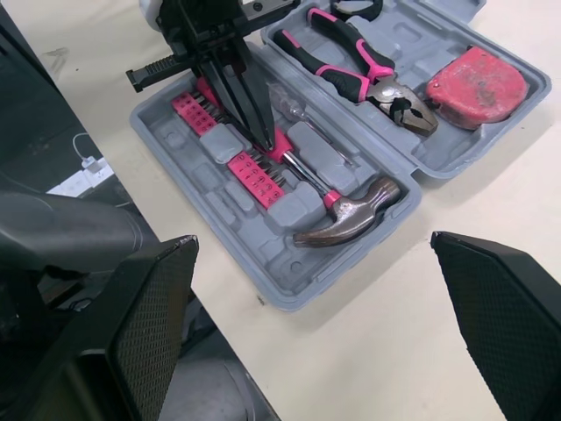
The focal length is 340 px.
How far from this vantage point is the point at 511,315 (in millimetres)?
67

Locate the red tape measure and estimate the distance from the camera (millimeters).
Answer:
(478, 83), 241 millimeters

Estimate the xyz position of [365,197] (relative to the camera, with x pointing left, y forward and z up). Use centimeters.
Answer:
(-5.3, 22.3, 0.9)

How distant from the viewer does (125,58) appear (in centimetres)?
32.1

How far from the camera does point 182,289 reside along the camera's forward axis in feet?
0.300

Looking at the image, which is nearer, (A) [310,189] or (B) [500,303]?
(B) [500,303]

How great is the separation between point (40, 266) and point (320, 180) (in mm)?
285

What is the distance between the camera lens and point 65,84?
0.316 m

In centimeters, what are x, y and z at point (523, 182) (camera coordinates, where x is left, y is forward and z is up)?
(-16.1, 22.9, 1.9)

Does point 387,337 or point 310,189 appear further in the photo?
point 310,189

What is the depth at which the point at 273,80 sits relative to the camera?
27.8 cm

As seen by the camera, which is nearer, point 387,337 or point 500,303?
point 500,303

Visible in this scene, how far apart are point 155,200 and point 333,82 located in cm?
16.2

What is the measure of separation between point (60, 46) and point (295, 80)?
24.8 cm

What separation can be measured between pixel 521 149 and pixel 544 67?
0.082m

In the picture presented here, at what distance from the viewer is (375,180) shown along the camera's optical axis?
0.761ft

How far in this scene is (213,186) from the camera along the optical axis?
0.811ft

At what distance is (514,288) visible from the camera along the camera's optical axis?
0.066 m
